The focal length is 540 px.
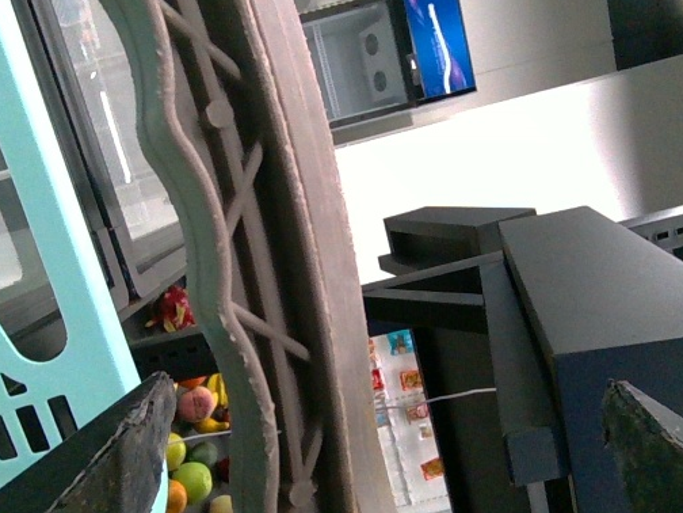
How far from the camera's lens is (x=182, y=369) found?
0.704m

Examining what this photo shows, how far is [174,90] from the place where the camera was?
0.264 ft

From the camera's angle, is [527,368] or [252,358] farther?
[527,368]

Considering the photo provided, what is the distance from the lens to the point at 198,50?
84 millimetres

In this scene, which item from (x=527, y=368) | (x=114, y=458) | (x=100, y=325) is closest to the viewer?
(x=114, y=458)

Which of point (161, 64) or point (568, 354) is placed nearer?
point (161, 64)

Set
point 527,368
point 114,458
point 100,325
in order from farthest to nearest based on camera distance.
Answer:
point 527,368
point 100,325
point 114,458

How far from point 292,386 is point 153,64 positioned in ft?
0.181

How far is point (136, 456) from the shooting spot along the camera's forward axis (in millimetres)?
83

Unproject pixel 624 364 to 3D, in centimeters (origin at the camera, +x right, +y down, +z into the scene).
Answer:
(13.6, 5.2, 25.6)

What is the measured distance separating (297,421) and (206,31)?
6.6cm

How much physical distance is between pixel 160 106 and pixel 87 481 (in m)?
0.053

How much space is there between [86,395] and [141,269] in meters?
0.596

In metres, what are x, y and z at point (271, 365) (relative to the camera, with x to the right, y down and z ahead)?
(-0.012, 0.019, 0.091)

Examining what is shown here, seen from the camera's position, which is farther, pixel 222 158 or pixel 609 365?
pixel 609 365

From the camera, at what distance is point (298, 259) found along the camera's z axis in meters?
0.091

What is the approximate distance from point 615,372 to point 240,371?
228mm

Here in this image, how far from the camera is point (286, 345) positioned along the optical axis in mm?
92

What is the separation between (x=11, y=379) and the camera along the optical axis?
0.254m

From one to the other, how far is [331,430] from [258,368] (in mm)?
18

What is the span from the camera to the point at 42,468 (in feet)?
0.233

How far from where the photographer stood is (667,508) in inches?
3.17

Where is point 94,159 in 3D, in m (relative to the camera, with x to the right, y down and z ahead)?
(-0.340, -0.133, 0.746)
